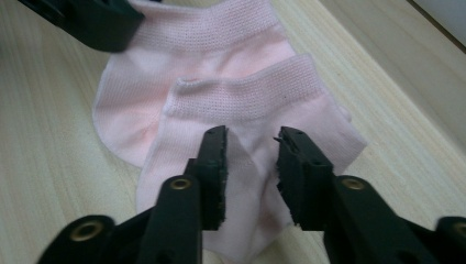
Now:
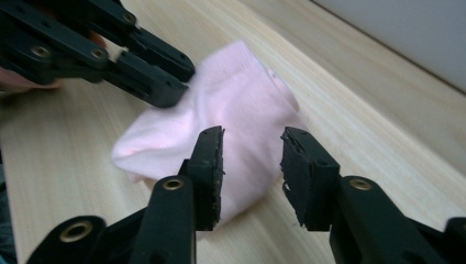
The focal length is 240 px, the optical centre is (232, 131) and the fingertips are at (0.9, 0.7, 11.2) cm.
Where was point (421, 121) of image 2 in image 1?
[463, 122]
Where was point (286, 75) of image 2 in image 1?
[313, 44]
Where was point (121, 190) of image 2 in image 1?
[103, 170]
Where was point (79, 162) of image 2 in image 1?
[47, 128]
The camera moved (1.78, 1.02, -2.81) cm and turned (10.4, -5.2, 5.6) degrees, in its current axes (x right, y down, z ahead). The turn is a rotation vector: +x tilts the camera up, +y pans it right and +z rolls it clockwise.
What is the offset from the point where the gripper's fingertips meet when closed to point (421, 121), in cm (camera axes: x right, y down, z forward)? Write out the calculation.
Match in image 1: (463, 122)
Lens distortion: small
With the camera's turn undone = (463, 122) rotated by (-10.4, 5.2, -5.6) degrees = (509, 141)
Shift in x = 509 − 421 = 88 px
Pixels from centre = 509 − 232 = 277 px
Depth = (focal length × move right − pixels from centre × move ahead) ÷ shift = (240 × 1.78 − 277 × (-2.81)) ÷ 88 = (427.2 − (-778.37)) ÷ 88 = 1205.57 ÷ 88 = 13.7 cm
Right of the camera = (x − centre x) × depth ÷ focal length = (421 − 232) × 13.7 ÷ 240 = 10.8 cm
Down from the camera = (y − centre y) × depth ÷ focal length = (121 − 131) × 13.7 ÷ 240 = -0.6 cm
From the fingertips = (right, down, depth) − fingertips = (10.8, -0.6, 13.7) − (0.9, 0.7, 11.2) = (9.9, -1.3, 2.5) cm
Would closing now pinch that exact spot? no
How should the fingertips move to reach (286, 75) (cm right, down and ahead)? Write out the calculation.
Match in image 1: (313, 44)
Lens distortion: small
With the camera's turn undone = (313, 44) rotated by (-10.4, 5.2, -5.6) degrees = (326, 80)
Shift in x = 326 − 286 = 40 px
Pixels from centre = 326 − 232 = 94 px
Depth = (focal length × move right − pixels from centre × move ahead) ÷ shift = (240 × 1.78 − 94 × (-2.81)) ÷ 40 = (427.2 − (-264.14)) ÷ 40 = 691.34 ÷ 40 = 17.3 cm
Right of the camera = (x − centre x) × depth ÷ focal length = (286 − 232) × 17.3 ÷ 240 = 3.9 cm
Down from the camera = (y − centre y) × depth ÷ focal length = (75 − 131) × 17.3 ÷ 240 = -4.0 cm
From the fingertips = (right, down, depth) − fingertips = (3.9, -4.0, 17.3) − (0.9, 0.7, 11.2) = (3.0, -4.7, 6.1) cm
Would closing now pinch that exact spot? no
